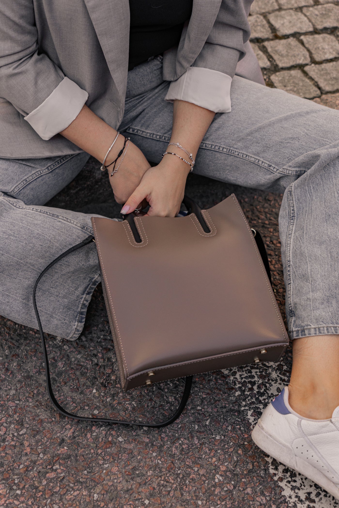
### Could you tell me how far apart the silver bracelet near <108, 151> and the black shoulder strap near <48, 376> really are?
420 millimeters

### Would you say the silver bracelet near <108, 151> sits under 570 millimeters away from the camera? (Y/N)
N

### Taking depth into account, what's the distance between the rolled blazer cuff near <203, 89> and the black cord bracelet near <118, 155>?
205 millimeters

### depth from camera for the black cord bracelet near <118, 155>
953 millimeters

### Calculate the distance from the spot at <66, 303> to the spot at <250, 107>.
516 millimeters

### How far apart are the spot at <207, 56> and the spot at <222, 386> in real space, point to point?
625 millimeters

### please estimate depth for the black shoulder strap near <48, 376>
922 millimeters

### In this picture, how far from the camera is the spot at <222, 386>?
971 millimeters

